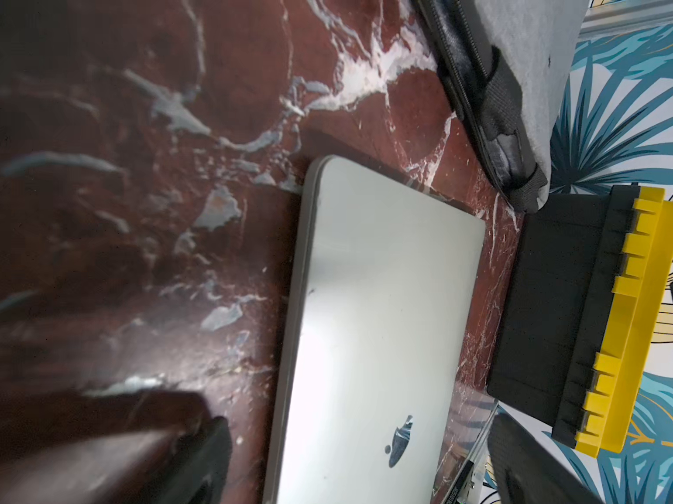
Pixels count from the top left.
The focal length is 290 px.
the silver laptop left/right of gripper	Right.
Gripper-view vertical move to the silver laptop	Up.
